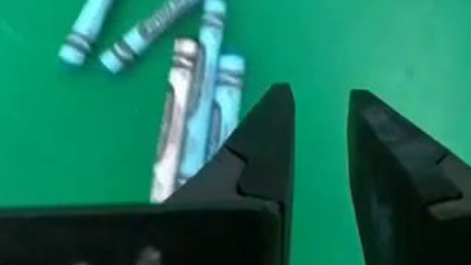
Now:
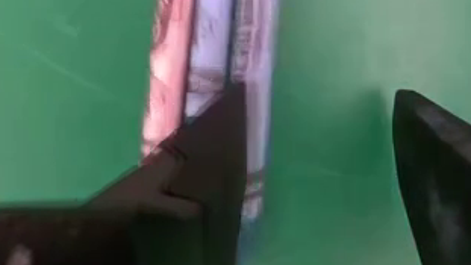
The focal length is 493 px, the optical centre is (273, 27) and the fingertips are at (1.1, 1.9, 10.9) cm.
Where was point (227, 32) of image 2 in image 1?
[204, 150]
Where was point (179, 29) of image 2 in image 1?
[173, 147]
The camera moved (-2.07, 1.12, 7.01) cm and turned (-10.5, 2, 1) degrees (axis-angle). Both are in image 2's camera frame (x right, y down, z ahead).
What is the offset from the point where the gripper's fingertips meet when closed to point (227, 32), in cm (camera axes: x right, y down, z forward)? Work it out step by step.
In image 1: (204, 150)
Lens distortion: small
Corrected for the turn = (204, 150) rotated by (10.5, -2, -1) degrees = (190, 59)
Shift in x = 190 - 227 = -37 px
Pixels from centre = 190 - 273 = -83 px
Depth = (focal length · move right - pixels from centre · move ahead) / shift = (493 · (-2.07) - (-83) · 7.01) / (-37) = (-1020.51 - (-581.83)) / (-37) = -438.68 / (-37) = 11.9 cm
Right of the camera = (x - centre x) · depth / focal length = (227 - 273) · 11.9 / 493 = -1.1 cm
Down from the camera = (y - centre y) · depth / focal length = (32 - 27) · 11.9 / 493 = 0.1 cm
Offset = (right, down, depth) - fingertips = (-1.1, 0.1, 11.9) - (1.1, 1.9, 10.9) = (-2.2, -1.8, 1.0) cm
If I closed now, would that point be between the fingertips? maybe
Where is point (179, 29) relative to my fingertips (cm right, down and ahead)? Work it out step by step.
In image 1: (173, 147)
Lens distortion: small
Corrected for the turn = (173, 147) rotated by (10.5, -2, -1) degrees = (159, 57)
Shift in y = 57 - 29 = 28 px
Pixels from centre = 57 - 27 = 30 px
Depth = (focal length · move down - pixels from centre · move ahead) / shift = (493 · 1.12 - 30 · 7.01) / 28 = (552.16 - 210.3) / 28 = 341.86 / 28 = 12.2 cm
Right of the camera = (x - centre x) · depth / focal length = (179 - 273) · 12.2 / 493 = -2.3 cm
Down from the camera = (y - centre y) · depth / focal length = (29 - 27) · 12.2 / 493 = 0.0 cm
Offset = (right, down, depth) - fingertips = (-2.3, 0.0, 12.2) - (1.1, 1.9, 10.9) = (-3.4, -1.9, 1.3) cm
If I closed now, would that point be between the fingertips? no
